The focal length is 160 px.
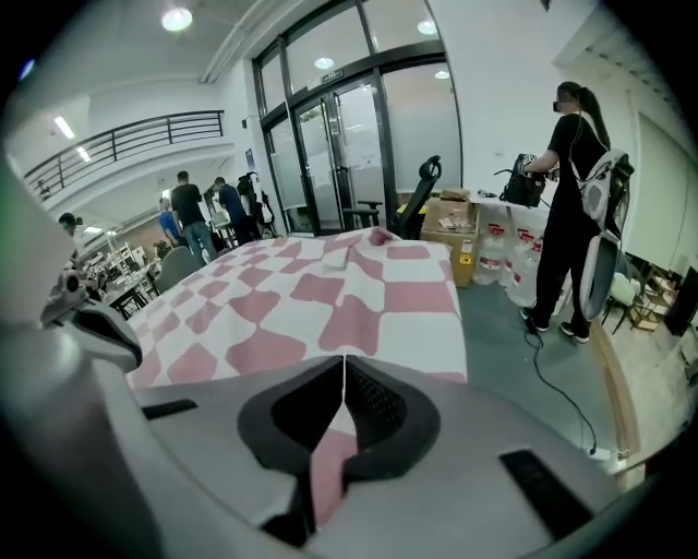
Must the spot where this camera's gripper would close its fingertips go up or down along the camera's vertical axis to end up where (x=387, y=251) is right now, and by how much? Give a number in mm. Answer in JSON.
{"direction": "up", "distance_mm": 104}

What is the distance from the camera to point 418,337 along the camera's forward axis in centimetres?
15.4

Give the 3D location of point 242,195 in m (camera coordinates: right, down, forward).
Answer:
(-2.200, -1.695, 2.919)

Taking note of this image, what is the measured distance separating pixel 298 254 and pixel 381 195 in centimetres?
237.3

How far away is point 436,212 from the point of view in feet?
4.885

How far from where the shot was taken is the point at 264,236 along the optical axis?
347.3cm

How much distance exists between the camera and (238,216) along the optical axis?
248.5 centimetres

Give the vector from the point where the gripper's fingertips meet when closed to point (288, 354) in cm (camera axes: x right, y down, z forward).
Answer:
(-5.5, 2.9, 5.3)

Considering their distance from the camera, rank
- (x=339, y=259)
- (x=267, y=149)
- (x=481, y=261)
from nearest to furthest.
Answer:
(x=339, y=259)
(x=481, y=261)
(x=267, y=149)

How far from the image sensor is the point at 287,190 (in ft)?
10.620

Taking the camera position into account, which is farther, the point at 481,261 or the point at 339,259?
the point at 481,261

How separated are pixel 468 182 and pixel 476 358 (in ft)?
5.852

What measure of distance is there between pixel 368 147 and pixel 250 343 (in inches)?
107.69

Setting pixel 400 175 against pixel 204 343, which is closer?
pixel 204 343

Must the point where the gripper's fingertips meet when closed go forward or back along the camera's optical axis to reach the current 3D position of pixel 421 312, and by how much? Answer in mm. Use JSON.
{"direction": "forward", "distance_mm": 75}

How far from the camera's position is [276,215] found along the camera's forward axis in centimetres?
347.9

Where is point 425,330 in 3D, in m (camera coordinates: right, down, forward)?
(0.083, 0.057, 0.160)

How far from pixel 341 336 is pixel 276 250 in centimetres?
38.1

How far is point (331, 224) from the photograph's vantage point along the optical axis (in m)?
3.097

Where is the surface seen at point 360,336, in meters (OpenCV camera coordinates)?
(0.014, 0.064, 0.168)

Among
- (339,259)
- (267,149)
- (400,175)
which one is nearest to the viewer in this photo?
(339,259)

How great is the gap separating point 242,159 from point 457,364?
14.841ft

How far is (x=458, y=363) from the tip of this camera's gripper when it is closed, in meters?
0.113

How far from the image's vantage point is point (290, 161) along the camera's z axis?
279.4 cm

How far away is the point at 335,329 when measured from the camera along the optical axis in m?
0.182

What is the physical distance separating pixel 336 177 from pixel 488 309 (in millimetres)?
2720
